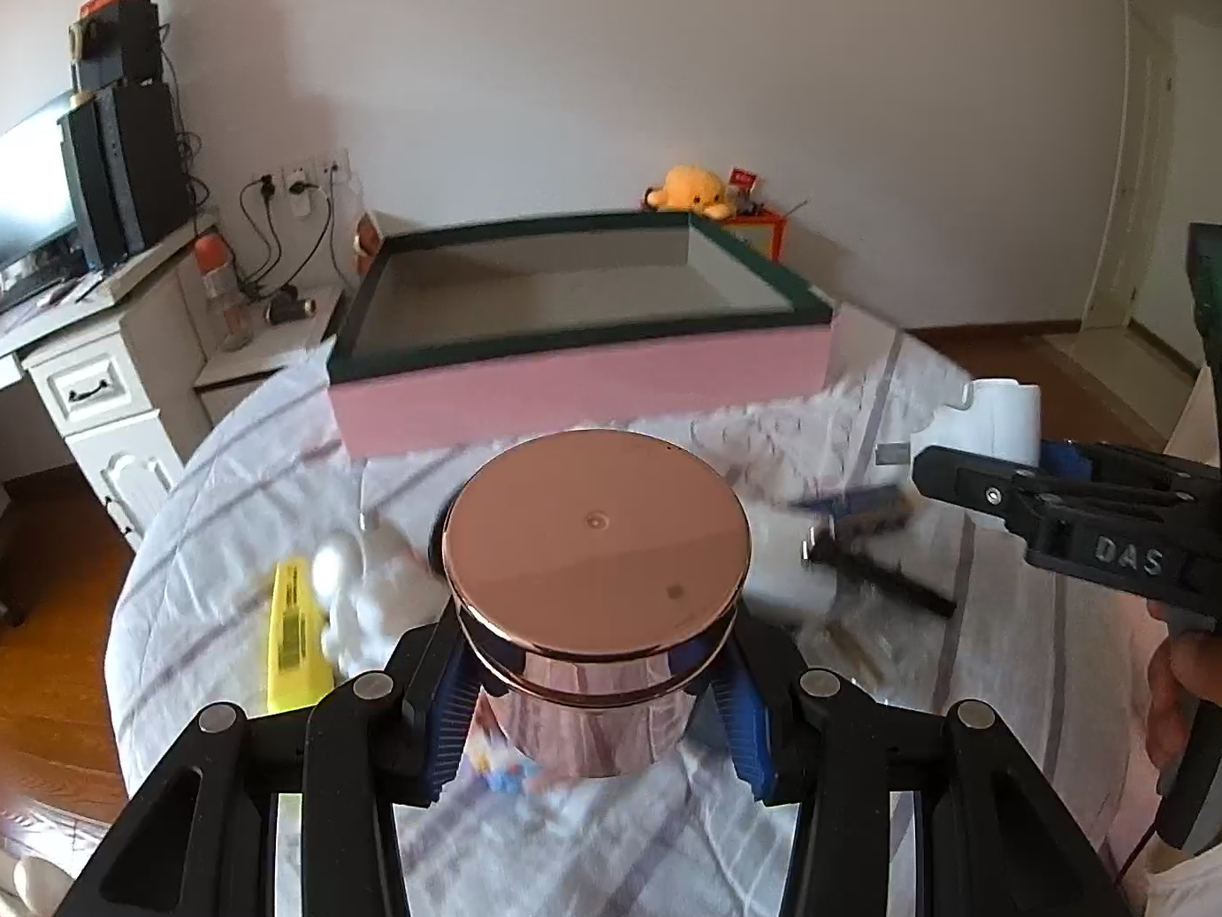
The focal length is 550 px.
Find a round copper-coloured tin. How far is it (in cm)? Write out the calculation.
Location: (595, 554)
Endpoints: (469, 641), (749, 552)
Span in pixels = √((749 - 469)² + (641 - 552)²) = 294 px
True span ≈ 4.7 cm
Distance = focal length × true span / span in pixels = 550 × 4.7 / 294 = 8.8 cm
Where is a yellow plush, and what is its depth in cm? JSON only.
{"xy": [689, 187], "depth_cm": 115.2}
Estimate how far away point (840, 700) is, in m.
0.07
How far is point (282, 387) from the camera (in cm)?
33.8
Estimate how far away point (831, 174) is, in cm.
138.7
